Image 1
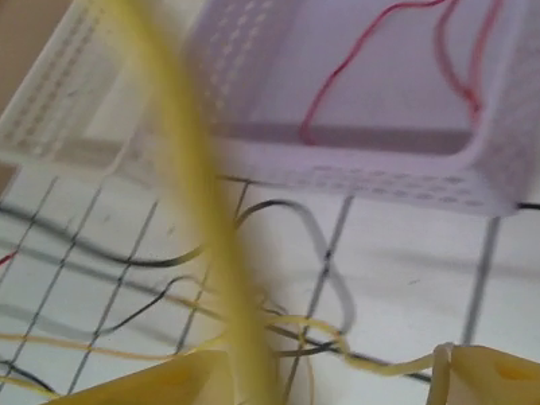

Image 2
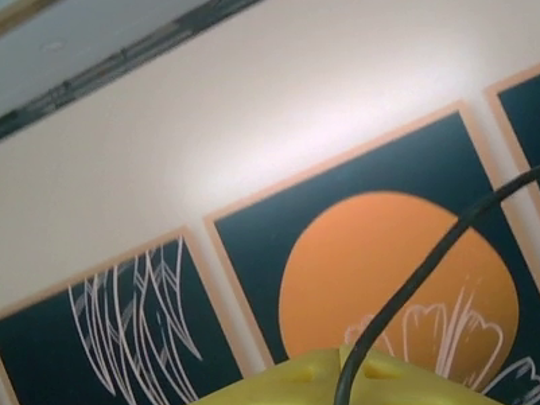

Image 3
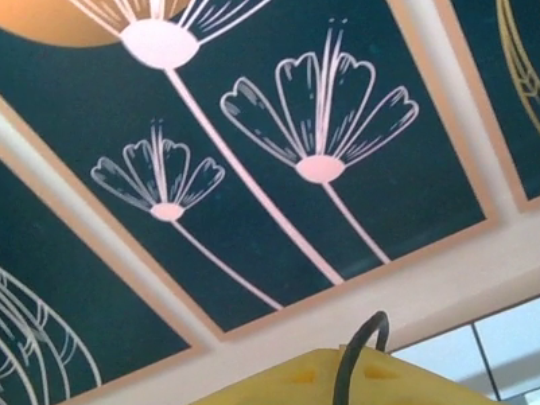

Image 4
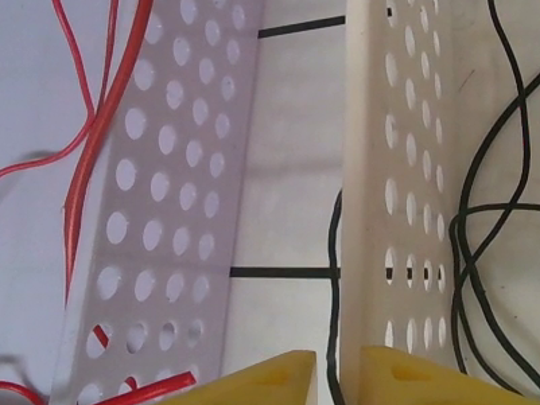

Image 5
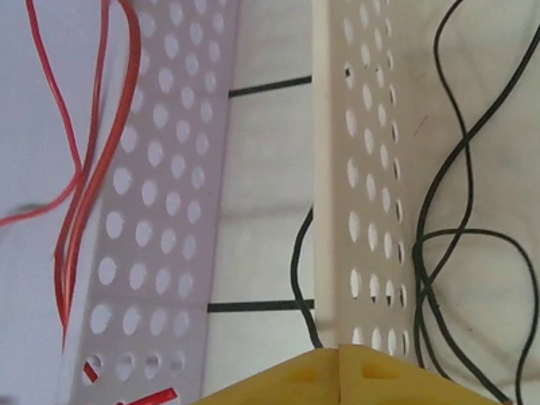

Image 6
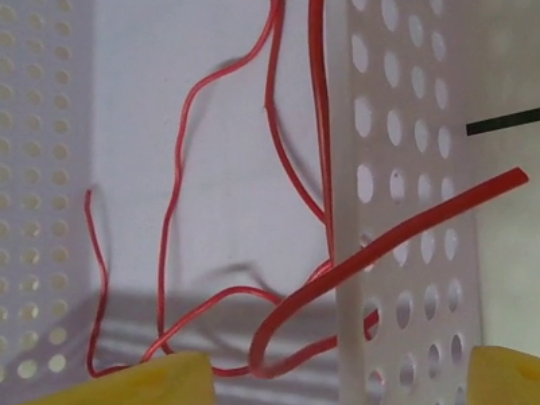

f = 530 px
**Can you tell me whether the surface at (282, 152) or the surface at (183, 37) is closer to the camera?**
surface at (282, 152)

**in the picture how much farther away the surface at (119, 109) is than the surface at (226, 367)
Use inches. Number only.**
3

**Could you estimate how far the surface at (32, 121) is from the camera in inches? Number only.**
12

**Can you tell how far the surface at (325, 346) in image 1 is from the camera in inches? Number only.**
12

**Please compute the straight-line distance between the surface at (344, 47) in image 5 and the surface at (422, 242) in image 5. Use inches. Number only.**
3

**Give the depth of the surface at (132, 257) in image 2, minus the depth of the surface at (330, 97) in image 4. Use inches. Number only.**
19

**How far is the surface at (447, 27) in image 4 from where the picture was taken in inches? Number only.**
7

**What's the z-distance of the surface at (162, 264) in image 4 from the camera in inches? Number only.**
6

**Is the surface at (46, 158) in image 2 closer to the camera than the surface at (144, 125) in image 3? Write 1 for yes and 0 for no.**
0

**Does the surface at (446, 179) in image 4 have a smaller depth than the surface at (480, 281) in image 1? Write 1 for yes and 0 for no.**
1

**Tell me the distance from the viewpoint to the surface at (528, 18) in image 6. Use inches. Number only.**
6

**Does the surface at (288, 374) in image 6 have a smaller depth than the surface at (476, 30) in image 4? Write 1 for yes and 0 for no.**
0

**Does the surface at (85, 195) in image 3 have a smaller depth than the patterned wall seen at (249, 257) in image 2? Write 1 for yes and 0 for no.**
1

